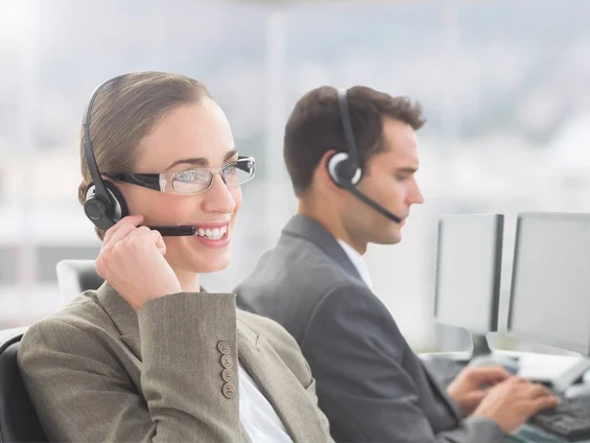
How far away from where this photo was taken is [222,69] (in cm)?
622

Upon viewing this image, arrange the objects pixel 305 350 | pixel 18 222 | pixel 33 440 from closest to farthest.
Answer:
pixel 33 440, pixel 305 350, pixel 18 222

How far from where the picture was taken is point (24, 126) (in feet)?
17.2

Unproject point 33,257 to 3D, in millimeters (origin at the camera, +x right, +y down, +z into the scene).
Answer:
(-1930, 266, 5418)

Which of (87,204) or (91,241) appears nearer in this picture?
(87,204)

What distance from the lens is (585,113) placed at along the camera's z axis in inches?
241

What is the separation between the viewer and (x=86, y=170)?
1119mm

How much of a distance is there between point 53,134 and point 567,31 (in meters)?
4.20

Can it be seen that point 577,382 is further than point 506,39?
No

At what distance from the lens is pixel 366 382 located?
1.50 meters

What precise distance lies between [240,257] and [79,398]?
4.83 metres

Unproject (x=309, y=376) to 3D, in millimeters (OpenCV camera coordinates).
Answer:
(27, 291, 1374)

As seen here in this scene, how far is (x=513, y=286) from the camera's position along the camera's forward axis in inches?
82.1

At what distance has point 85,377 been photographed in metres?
0.96

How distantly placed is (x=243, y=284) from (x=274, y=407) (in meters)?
0.60

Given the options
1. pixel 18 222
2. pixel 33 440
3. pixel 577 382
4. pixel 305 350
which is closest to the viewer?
pixel 33 440

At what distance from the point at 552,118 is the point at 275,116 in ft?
8.31

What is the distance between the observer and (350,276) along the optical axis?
1.62 meters

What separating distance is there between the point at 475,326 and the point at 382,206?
60cm

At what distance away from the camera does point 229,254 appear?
46.0 inches

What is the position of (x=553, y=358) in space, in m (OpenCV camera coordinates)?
(0.79, 0.42, 2.22)

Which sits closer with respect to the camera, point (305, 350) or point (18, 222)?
point (305, 350)

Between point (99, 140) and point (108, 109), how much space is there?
48mm
